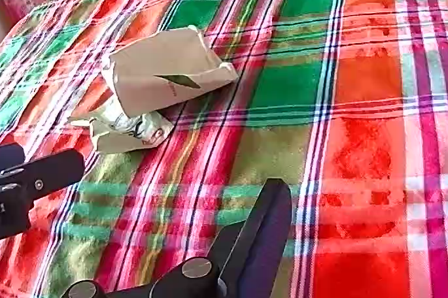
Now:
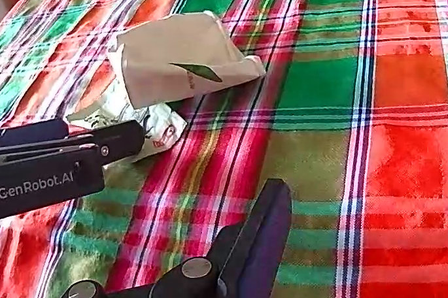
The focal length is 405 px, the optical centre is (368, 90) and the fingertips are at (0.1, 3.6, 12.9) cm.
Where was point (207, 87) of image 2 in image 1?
[189, 94]
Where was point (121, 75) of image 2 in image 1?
[113, 88]
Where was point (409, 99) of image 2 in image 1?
[366, 95]
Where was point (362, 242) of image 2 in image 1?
[318, 218]
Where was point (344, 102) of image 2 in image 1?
[308, 100]
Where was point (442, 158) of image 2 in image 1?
[392, 145]
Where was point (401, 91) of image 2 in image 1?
[359, 88]
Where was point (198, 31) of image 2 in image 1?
[181, 45]
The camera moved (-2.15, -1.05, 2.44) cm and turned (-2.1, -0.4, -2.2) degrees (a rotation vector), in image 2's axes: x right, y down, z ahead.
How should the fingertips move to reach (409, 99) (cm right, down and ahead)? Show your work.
In image 1: (366, 95)
Lens distortion: small
Corrected for the turn = (366, 95) rotated by (2.1, 0.4, 2.2) degrees = (369, 80)
Parallax in x = 369 - 409 = -40 px
Pixels from centre = 369 - 368 = 1 px
Depth = (focal length * move right - pixels from centre * move ahead) / parallax = (405 * (-2.15) - 1 * 2.44) / (-40) = (-870.75 - 2.44) / (-40) = -873.19 / (-40) = 21.8 cm
Right of the camera = (x - centre x) * depth / focal length = (409 - 368) * 21.8 / 405 = 2.2 cm
Down from the camera = (y - centre y) * depth / focal length = (99 - 90) * 21.8 / 405 = 0.5 cm
From the fingertips = (right, down, depth) - fingertips = (2.2, 0.5, 21.8) - (0.1, 3.6, 12.9) = (2.1, -3.1, 8.9) cm
Is that point where the fingertips would close? no
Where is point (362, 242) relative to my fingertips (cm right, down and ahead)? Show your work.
In image 1: (318, 218)
Lens distortion: small
Corrected for the turn = (318, 218) rotated by (2.1, 0.4, 2.2) degrees = (317, 200)
Parallax in x = 317 - 362 = -45 px
Pixels from centre = 317 - 368 = -51 px
Depth = (focal length * move right - pixels from centre * move ahead) / parallax = (405 * (-2.15) - (-51) * 2.44) / (-45) = (-870.75 - (-124.44)) / (-45) = -746.31 / (-45) = 16.6 cm
Right of the camera ≈ -0.2 cm
Down from the camera ≈ 6.6 cm
From the fingertips = (right, down, depth) - fingertips = (-0.2, 6.6, 16.6) - (0.1, 3.6, 12.9) = (-0.3, 3.0, 3.7) cm
Is that point where the fingertips would close? no
